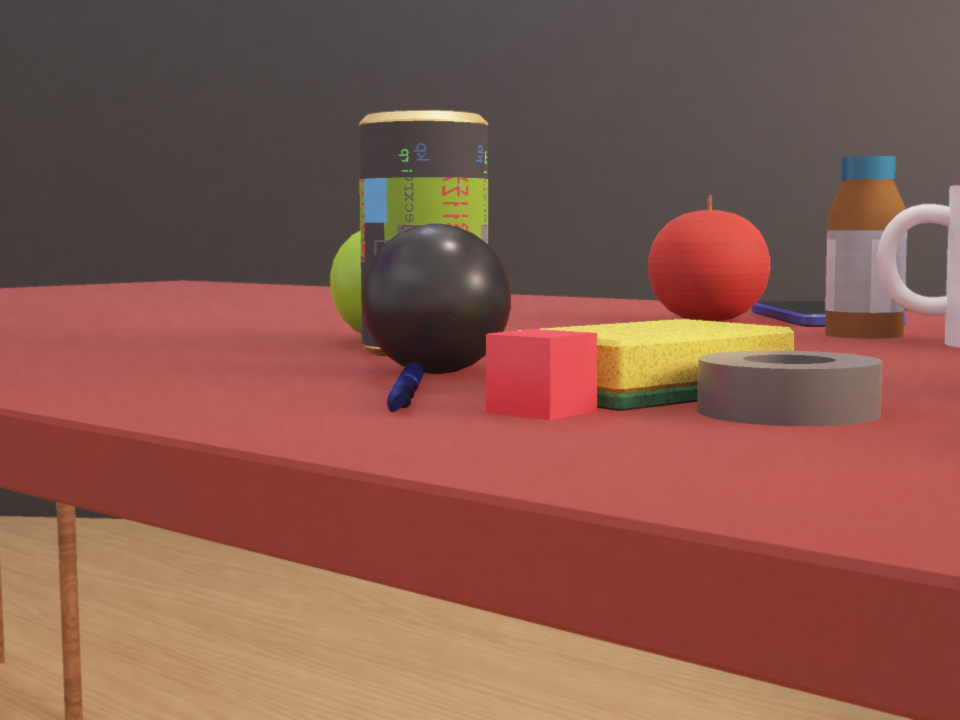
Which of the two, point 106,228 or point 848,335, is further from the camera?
point 106,228

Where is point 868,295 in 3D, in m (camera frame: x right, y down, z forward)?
(0.223, -0.037, 0.746)

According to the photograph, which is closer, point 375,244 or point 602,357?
point 602,357

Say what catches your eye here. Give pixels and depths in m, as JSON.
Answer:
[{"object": "mug", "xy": [894, 278], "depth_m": 0.716}]

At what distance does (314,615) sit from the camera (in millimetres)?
2700

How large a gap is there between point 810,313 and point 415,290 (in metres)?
0.381

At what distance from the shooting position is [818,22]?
324.8 cm

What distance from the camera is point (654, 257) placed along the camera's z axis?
34.26 inches

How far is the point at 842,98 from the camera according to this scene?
326.0 centimetres

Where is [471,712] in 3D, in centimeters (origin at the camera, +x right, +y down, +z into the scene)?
(-1.4, 58.5, 216.0)

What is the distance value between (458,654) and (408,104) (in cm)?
154.5

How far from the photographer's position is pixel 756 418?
0.431 meters

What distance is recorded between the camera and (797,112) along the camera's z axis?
10.750 ft

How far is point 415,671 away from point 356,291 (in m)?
1.750

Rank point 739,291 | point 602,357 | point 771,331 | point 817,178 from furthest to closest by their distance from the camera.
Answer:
1. point 817,178
2. point 739,291
3. point 771,331
4. point 602,357

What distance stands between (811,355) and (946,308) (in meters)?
0.277

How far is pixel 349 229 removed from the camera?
3439mm

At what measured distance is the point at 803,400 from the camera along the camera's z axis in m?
0.426
